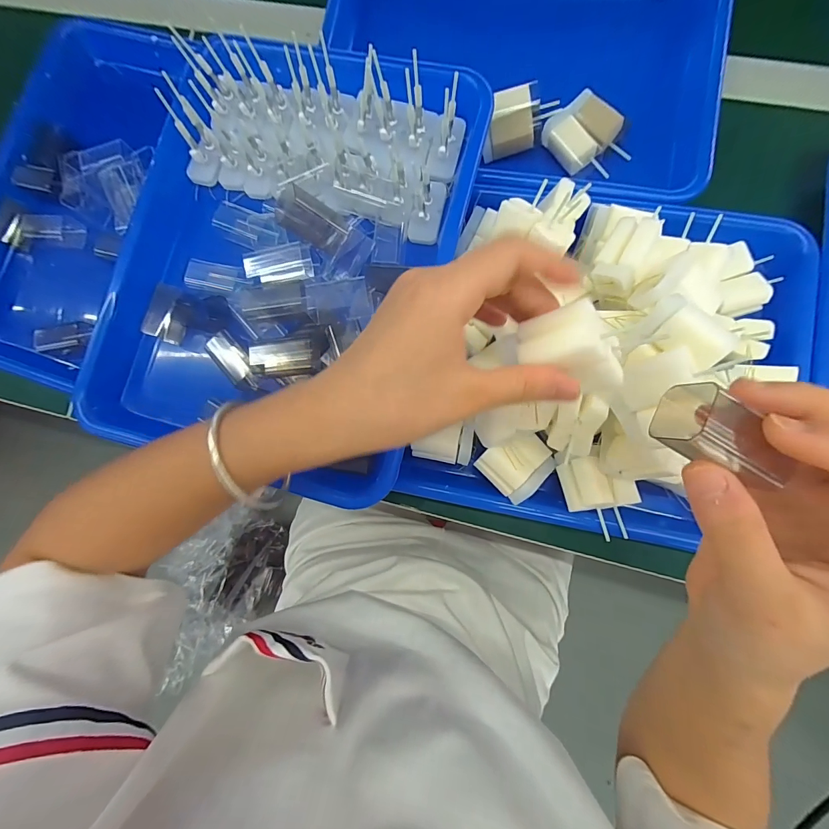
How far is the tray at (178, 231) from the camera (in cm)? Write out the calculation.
Edge pixels: (461, 69), (349, 507)
Physical span ≈ 34.3 cm
Apparent span = √((461 − 349)² + (507 − 69)²) = 452 px
Focal length ≈ 380 px
Distance from the camera = focal length × physical span ÷ apparent span = 380 × 34.3 ÷ 452 = 28.8 cm
